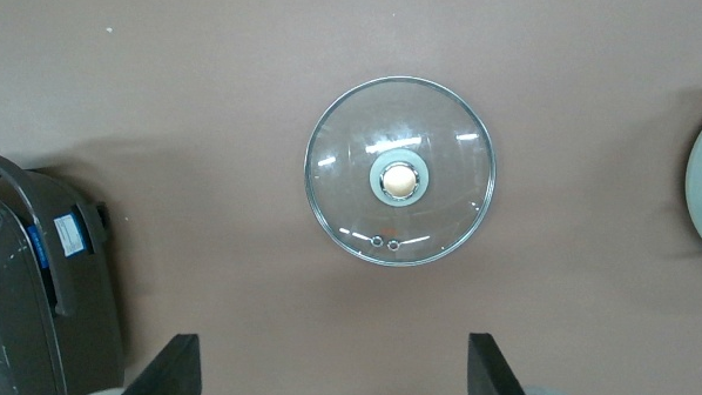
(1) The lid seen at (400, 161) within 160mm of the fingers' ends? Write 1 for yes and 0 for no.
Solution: 0
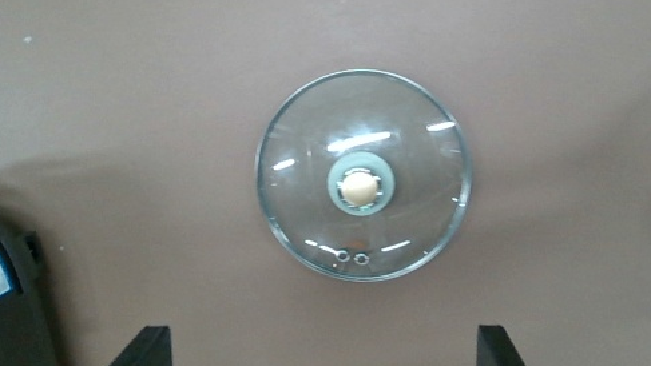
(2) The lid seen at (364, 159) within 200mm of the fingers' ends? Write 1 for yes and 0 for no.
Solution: 0
